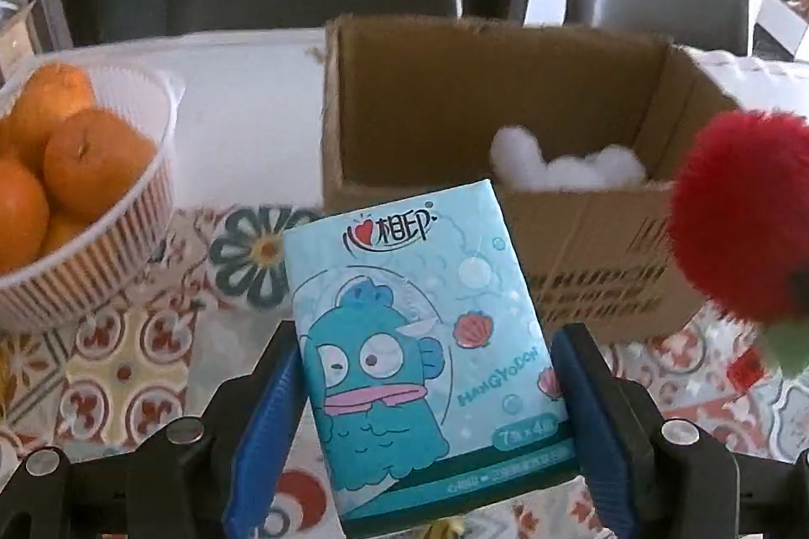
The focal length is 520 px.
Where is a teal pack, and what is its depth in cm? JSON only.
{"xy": [435, 395], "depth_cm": 9.7}
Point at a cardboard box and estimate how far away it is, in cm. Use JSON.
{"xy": [420, 95], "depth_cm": 32.7}
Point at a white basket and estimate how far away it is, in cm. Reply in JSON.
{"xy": [66, 285], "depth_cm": 26.5}
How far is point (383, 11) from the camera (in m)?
0.600
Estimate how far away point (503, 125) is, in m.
0.354
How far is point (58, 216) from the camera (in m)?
0.263
